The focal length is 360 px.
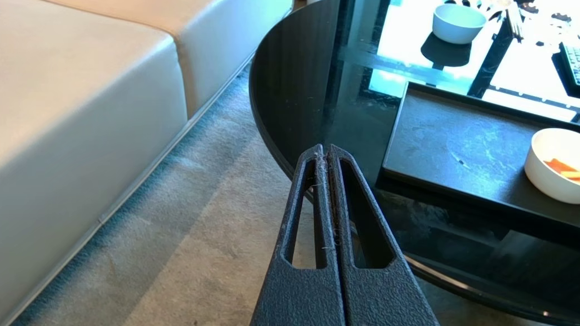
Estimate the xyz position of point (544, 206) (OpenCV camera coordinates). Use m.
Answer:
(0.350, 0.060, 0.484)

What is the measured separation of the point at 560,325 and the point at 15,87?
2.878 feet

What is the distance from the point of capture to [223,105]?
4.425 feet

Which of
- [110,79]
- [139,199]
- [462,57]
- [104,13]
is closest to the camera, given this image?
[110,79]

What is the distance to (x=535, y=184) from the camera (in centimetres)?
50.6

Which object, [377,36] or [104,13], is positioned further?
[104,13]

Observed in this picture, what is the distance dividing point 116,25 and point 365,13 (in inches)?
23.63

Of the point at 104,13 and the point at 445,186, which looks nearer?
the point at 445,186

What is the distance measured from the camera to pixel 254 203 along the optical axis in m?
1.038

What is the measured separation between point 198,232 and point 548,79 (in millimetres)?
891

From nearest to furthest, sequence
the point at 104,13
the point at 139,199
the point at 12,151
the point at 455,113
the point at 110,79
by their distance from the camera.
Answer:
1. the point at 12,151
2. the point at 455,113
3. the point at 110,79
4. the point at 104,13
5. the point at 139,199

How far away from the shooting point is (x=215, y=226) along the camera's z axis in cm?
97.7

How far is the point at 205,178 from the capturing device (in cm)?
110.0

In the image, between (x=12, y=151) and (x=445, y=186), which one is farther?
(x=12, y=151)

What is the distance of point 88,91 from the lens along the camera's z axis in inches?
25.78

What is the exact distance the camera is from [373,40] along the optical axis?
0.814 metres

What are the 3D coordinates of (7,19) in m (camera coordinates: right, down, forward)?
(-0.637, -0.324, 0.828)

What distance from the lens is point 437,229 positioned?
0.456 meters

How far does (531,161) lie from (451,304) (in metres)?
0.469

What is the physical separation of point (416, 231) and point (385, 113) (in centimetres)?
24.4

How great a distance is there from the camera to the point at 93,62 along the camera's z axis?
72.6 centimetres

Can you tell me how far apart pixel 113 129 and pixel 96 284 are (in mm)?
376

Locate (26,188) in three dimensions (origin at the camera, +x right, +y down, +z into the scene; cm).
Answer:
(-41.7, 4.1, 57.2)
